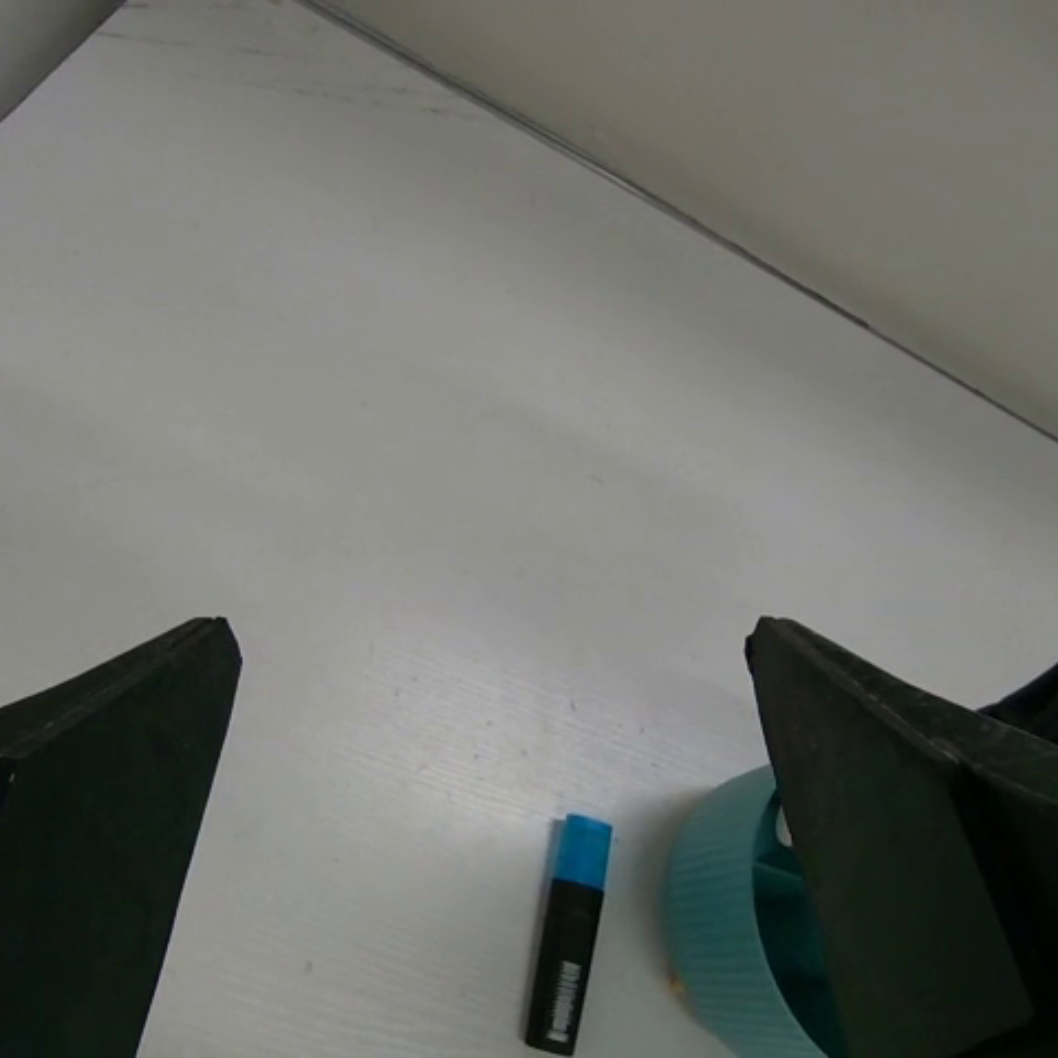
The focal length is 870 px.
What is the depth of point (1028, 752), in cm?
8.6
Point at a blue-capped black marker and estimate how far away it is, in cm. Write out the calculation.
Pixel: (580, 865)
Endpoints: (542, 930), (596, 940)
Apparent size = sqrt((596 - 542)^2 + (940 - 930)^2) = 55 px
Real size ≈ 2.6 cm
Distance from the camera = focal length * real size / apparent size = 870 * 2.6 / 55 = 41.1 cm
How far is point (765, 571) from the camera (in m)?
0.566
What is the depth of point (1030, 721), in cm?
26.2
